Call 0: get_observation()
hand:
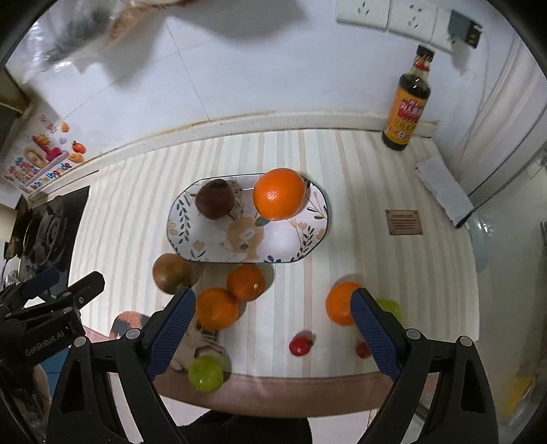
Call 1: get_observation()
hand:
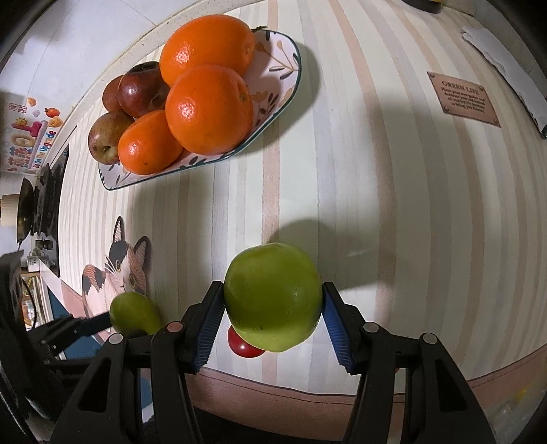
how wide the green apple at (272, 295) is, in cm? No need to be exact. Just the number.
5
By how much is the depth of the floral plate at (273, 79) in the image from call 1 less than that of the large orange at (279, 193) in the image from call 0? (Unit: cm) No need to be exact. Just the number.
15
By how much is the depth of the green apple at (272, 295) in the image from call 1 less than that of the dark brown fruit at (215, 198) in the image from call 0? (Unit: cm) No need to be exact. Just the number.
22
